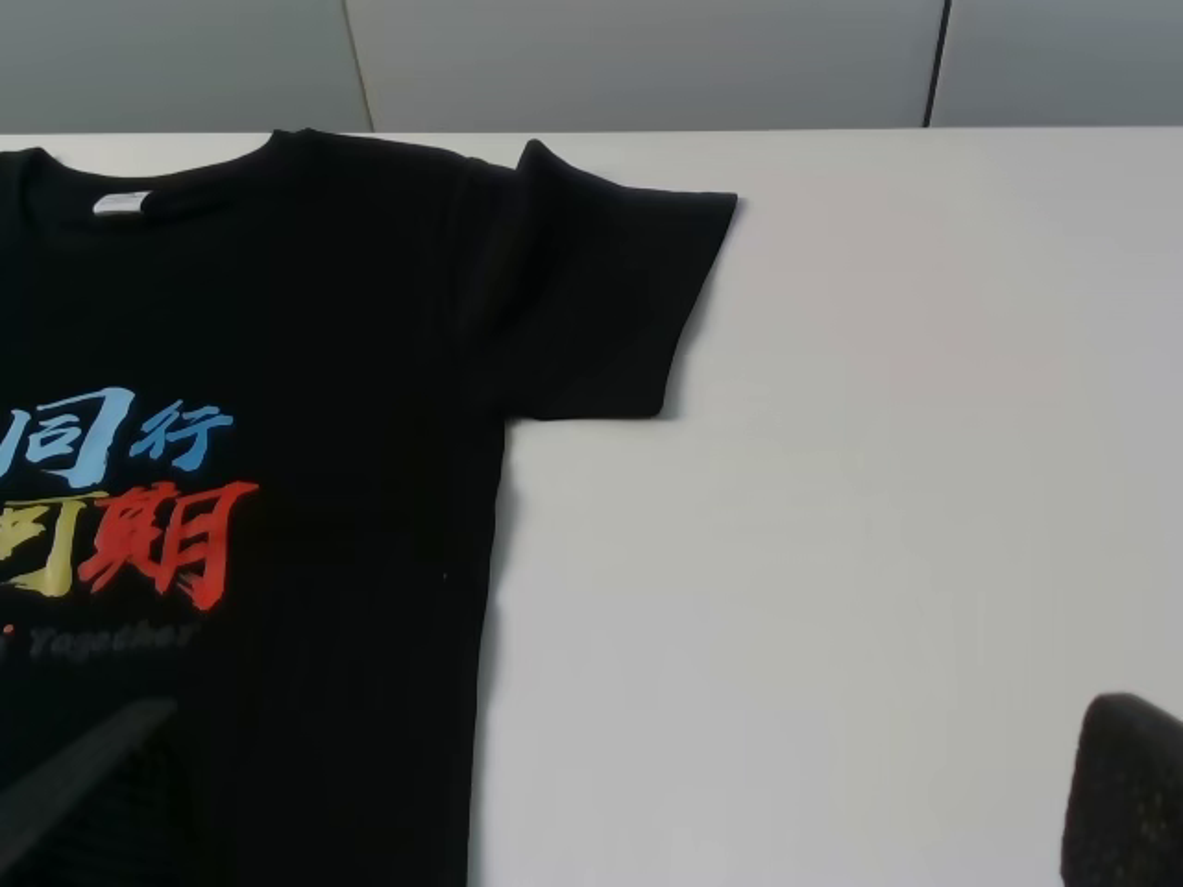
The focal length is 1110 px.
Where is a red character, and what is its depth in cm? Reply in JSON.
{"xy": [130, 531], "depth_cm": 47.2}
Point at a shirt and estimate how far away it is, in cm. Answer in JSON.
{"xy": [272, 361], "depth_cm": 54.2}
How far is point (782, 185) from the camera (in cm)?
61.5
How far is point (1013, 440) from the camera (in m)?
0.481
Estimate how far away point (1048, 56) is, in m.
0.717
